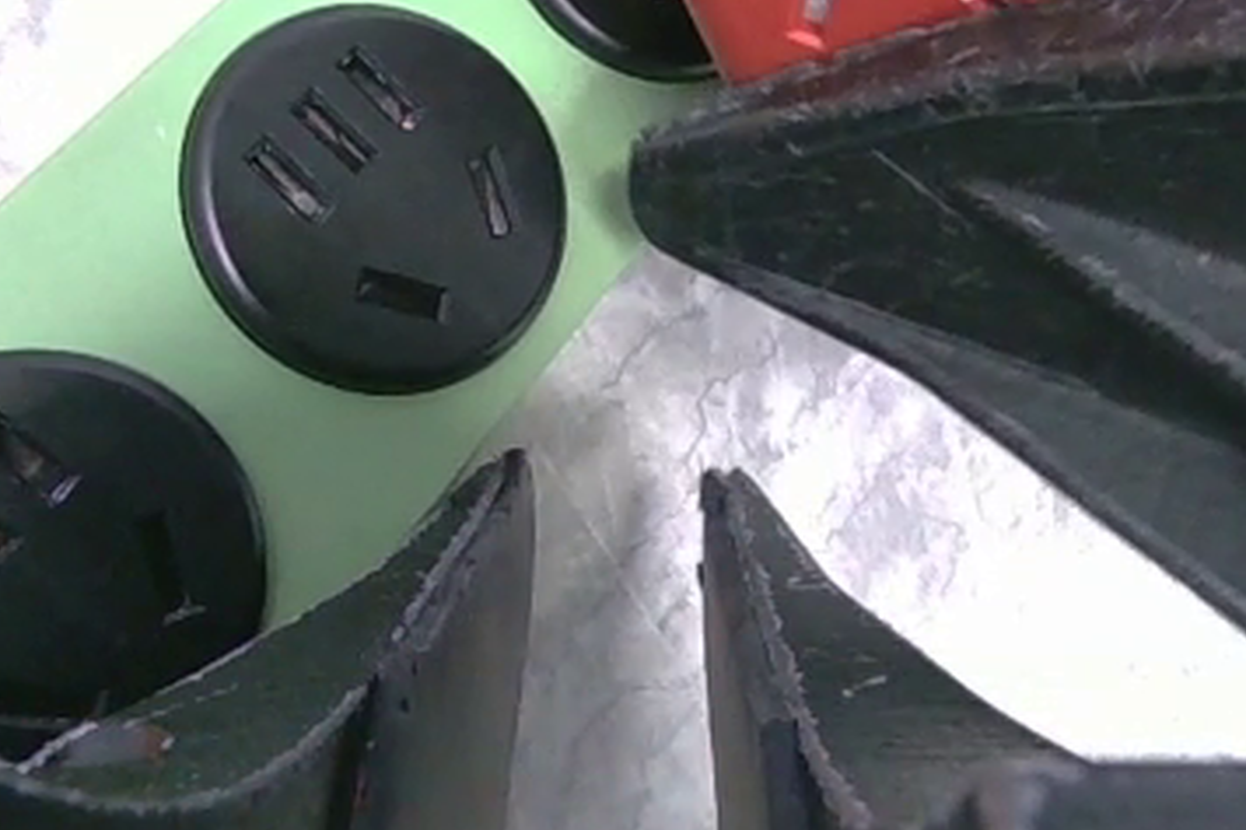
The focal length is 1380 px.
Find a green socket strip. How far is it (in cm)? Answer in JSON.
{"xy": [78, 264], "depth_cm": 11.5}
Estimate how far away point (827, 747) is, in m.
0.07
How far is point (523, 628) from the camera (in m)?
0.15
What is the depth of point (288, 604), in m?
0.12
